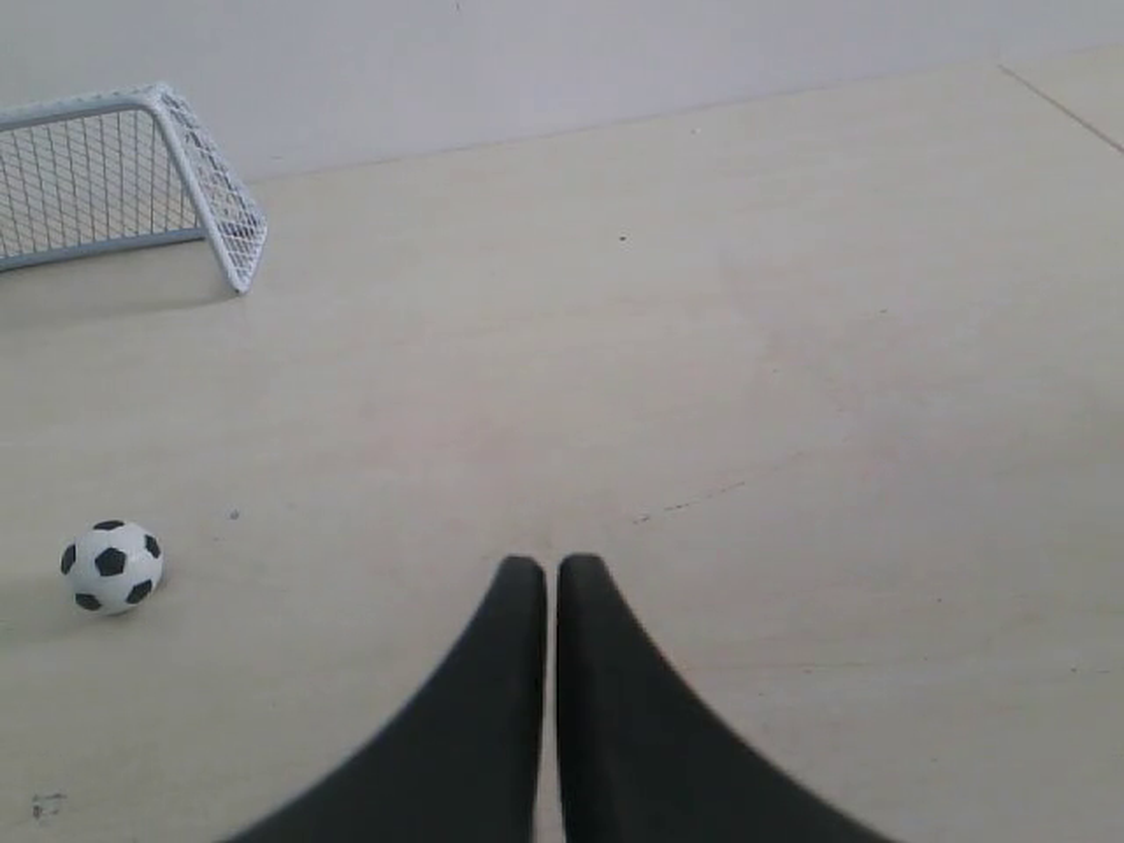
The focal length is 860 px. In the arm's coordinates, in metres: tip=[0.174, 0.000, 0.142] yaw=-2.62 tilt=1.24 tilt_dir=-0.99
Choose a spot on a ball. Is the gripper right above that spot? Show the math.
Ball: at (115, 566)
Where the gripper would land: below the image
Offset right in the image ≈ -0.187 m
Offset up in the image ≈ 0.135 m
Image right, in the arm's axes = (cos(yaw), sin(yaw)) = (cos(-2.62), sin(-2.62)) = (-0.867, -0.498)
Image up, in the arm's axes = (-sin(yaw), cos(yaw)) = (0.498, -0.867)
Move = offset right · image right + offset up · image up = -0.187 · (-0.867, -0.498) + 0.135 · (0.498, -0.867) = (0.229, -0.024) m
Target = tip + move = (0.174, 0.000) + (0.229, -0.024) = (0.403, -0.024) m
Length of the move = √(0.229² + (-0.024)²) = 0.230 m
Lined up (within 0.02 m)? 0.230 ≥ 0.02, so no
